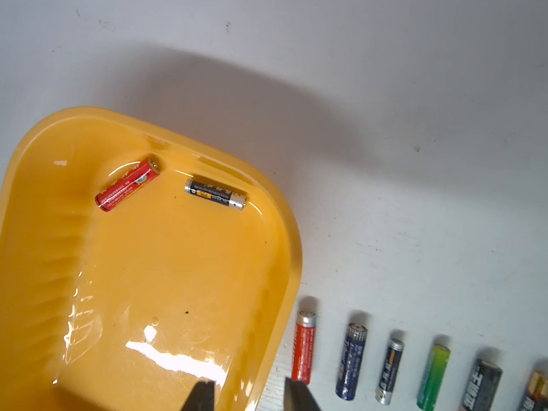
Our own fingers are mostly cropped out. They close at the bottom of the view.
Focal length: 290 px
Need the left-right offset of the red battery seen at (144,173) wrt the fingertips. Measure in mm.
left: 69 mm

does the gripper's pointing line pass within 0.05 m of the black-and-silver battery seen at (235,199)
yep

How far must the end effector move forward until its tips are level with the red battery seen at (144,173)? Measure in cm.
13 cm

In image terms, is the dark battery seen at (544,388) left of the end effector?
nope

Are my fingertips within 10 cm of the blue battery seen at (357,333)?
nope

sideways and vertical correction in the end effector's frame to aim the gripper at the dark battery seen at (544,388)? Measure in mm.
right: 191 mm and down: 76 mm

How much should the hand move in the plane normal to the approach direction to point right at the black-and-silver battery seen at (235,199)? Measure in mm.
left: 8 mm and up: 21 mm

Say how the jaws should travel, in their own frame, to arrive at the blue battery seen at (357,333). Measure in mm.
right: 74 mm, down: 53 mm and forward: 82 mm

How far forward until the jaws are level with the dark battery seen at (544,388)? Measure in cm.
6 cm

